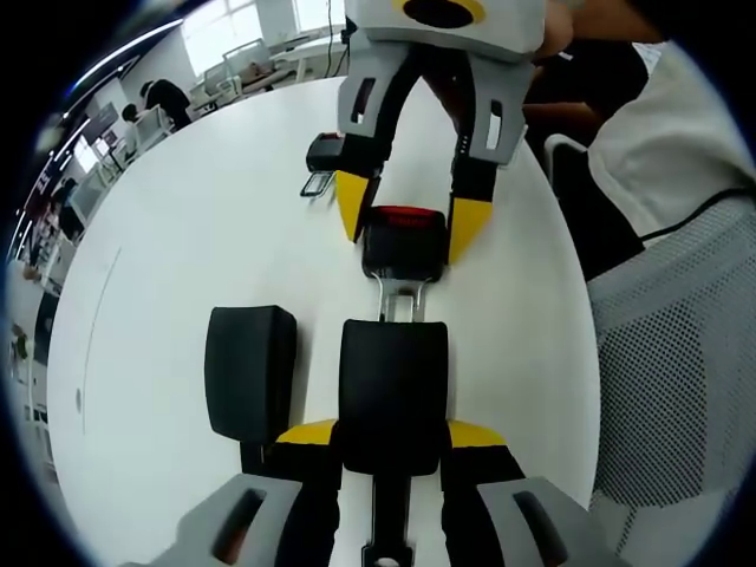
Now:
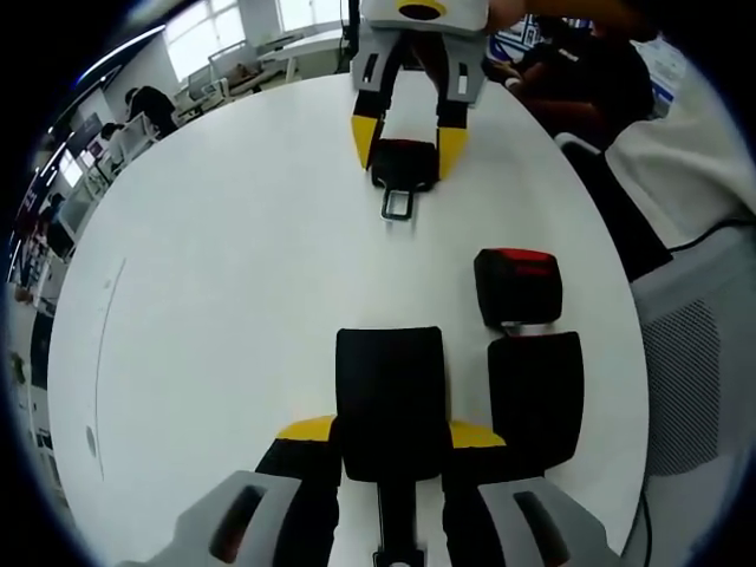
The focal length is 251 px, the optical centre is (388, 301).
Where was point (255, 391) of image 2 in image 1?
[182, 351]
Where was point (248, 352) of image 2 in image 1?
[183, 320]
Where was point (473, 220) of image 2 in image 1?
hidden
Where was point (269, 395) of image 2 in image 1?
[190, 354]
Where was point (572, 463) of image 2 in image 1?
hidden
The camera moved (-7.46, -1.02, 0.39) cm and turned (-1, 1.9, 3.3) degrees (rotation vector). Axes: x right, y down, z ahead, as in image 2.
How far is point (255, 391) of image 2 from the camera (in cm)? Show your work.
Same point in image 1: (182, 351)
Lens distortion: too large to triangulate
Estimated depth ≈ 12.6 cm
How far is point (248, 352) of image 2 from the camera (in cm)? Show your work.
Same point in image 1: (183, 320)
Lens distortion: too large to triangulate
Estimated depth ≈ 13.5 cm
